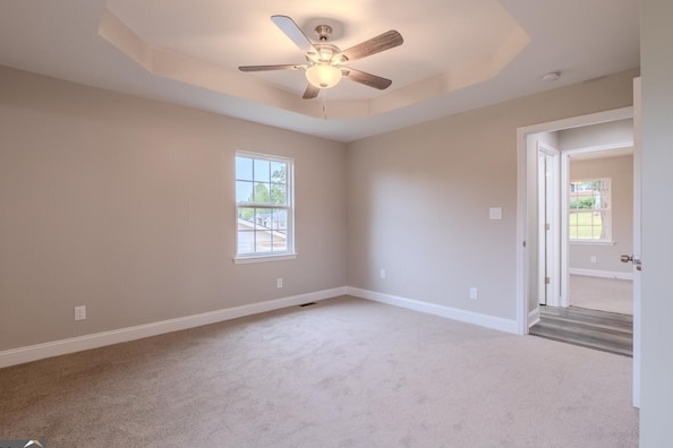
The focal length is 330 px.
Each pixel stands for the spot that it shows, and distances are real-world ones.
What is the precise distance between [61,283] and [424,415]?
3.18 m

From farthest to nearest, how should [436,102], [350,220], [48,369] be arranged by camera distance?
[350,220]
[436,102]
[48,369]

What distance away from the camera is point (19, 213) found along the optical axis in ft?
9.10

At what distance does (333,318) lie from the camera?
13.2ft

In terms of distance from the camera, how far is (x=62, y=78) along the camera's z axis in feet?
9.60

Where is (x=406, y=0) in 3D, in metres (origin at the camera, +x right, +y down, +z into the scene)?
(0.46, -1.48, 2.20)

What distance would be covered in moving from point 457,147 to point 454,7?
192 centimetres

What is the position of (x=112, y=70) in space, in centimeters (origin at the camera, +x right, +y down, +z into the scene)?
(-186, -128, 278)

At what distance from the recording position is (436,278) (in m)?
4.21

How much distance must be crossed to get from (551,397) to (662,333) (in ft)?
3.79

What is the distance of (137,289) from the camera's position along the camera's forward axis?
3394 millimetres

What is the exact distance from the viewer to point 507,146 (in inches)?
141

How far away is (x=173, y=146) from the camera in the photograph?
11.8 feet

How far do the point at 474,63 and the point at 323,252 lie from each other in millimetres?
3137

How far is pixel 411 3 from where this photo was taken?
2.24 meters

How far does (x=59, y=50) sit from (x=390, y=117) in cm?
314

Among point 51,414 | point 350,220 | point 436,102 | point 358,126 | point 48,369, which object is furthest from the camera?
point 350,220

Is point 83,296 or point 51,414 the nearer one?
point 51,414

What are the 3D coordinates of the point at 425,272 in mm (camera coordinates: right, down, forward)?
(1151, 623, 4331)

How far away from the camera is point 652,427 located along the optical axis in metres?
1.38

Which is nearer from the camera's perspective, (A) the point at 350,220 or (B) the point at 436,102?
(B) the point at 436,102

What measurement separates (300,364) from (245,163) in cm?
259
